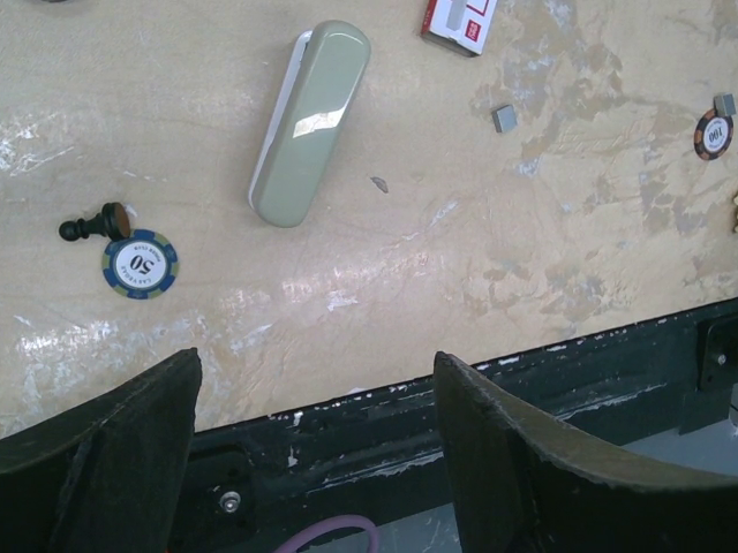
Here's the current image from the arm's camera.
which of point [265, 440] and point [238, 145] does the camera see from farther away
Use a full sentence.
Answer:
Depth comparison of point [265, 440] and point [238, 145]: the farther is point [265, 440].
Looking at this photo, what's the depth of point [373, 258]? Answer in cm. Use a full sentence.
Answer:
The distance between the lens and point [373, 258] is 32.4 cm.
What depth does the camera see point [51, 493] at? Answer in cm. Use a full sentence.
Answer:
The depth of point [51, 493] is 6.8 cm.
